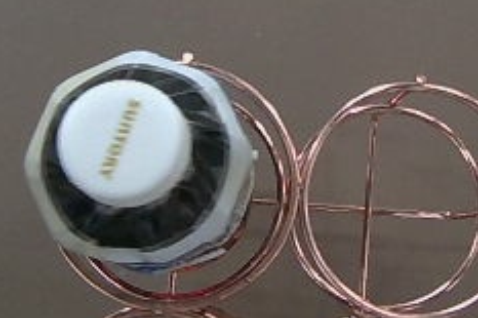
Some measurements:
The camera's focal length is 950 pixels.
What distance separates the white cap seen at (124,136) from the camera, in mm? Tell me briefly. About 253 millimeters from the camera.
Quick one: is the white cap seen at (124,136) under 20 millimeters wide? No
